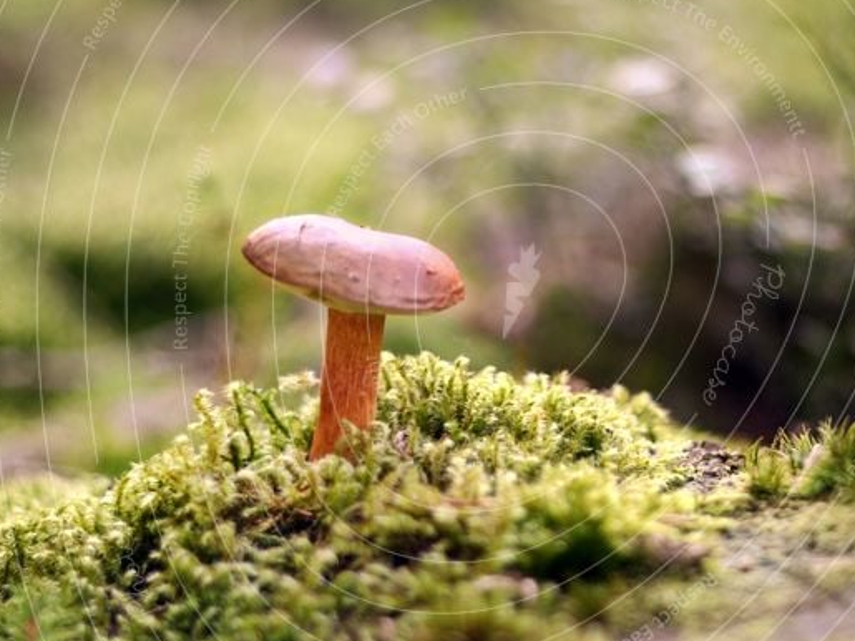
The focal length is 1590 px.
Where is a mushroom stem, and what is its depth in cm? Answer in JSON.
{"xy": [347, 376], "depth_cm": 44.2}
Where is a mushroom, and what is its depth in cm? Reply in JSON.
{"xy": [352, 301], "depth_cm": 41.5}
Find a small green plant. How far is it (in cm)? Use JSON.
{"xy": [814, 464], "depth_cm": 45.1}
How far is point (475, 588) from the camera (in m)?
0.400
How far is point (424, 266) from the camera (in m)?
0.418
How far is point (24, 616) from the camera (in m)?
0.430
